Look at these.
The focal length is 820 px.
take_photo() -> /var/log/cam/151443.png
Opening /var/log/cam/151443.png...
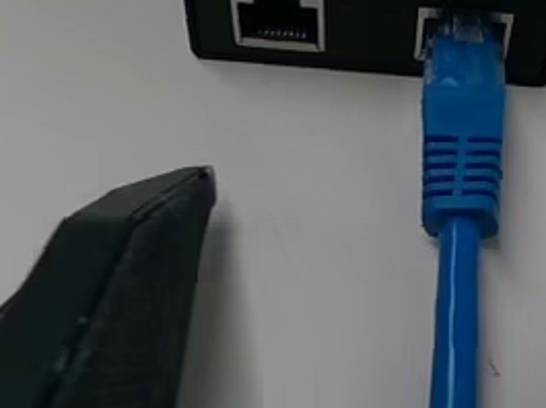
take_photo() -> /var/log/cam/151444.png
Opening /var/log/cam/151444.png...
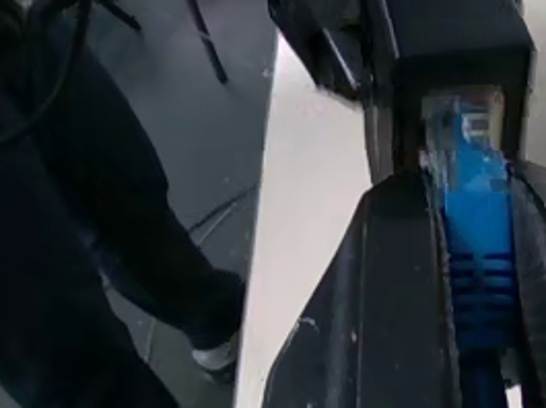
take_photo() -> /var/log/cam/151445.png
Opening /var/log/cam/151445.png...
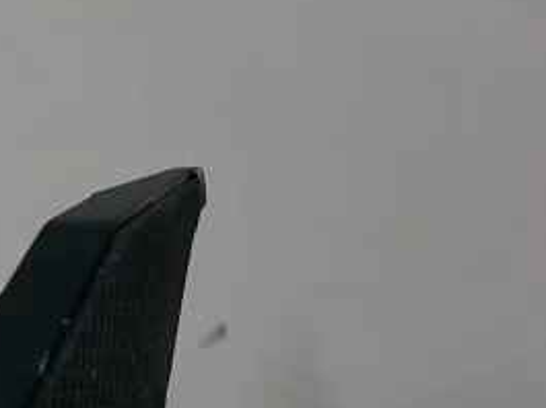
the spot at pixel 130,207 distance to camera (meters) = 0.09
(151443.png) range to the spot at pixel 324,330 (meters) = 0.10
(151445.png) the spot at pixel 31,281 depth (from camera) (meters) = 0.07
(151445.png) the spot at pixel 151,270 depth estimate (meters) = 0.09
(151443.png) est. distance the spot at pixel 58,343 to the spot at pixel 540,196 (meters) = 0.07
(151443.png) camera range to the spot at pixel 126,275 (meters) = 0.07
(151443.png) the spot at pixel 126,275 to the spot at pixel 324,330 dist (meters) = 0.03
